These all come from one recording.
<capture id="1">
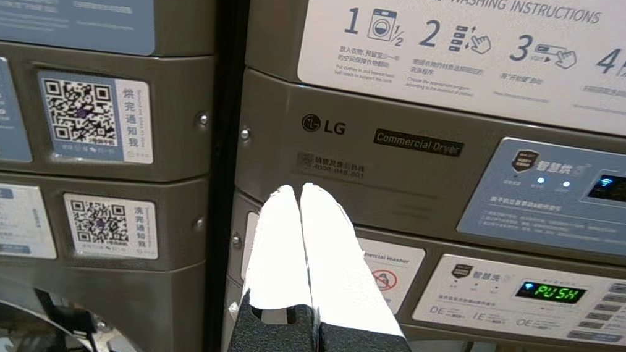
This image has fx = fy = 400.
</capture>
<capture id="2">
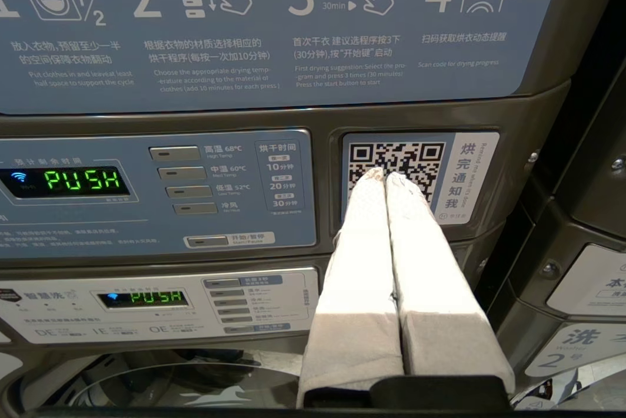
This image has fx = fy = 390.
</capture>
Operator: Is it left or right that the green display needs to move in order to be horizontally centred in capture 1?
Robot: left
